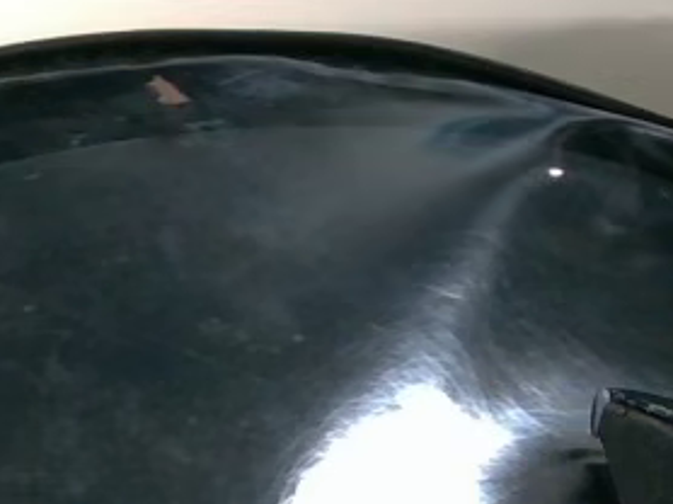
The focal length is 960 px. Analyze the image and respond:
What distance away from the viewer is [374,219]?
0.436ft

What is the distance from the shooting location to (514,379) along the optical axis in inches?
4.52

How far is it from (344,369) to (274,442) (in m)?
0.01

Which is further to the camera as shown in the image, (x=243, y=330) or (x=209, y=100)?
(x=209, y=100)

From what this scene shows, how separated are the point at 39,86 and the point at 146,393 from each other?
55 mm

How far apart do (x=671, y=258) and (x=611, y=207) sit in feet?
0.03

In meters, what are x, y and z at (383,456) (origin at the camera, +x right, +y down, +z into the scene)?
(0.005, 0.023, 0.105)

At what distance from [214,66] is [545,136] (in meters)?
0.05

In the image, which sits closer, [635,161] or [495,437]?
[495,437]

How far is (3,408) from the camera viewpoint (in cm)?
10.3

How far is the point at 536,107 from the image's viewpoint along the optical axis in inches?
5.80

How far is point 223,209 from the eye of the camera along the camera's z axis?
0.436ft

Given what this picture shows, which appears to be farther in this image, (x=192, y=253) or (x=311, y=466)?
(x=192, y=253)

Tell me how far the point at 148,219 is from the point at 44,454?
0.134 feet

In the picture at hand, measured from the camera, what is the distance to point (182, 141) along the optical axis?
0.14 metres

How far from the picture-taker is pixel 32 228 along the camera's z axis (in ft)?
0.41

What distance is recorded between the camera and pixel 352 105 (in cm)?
14.6

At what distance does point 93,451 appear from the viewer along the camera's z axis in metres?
0.10

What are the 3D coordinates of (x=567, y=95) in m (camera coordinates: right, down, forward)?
(0.033, -0.023, 0.152)

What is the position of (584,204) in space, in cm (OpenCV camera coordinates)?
(3.3, -0.6, 13.8)

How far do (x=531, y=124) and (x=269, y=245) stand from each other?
0.04 m
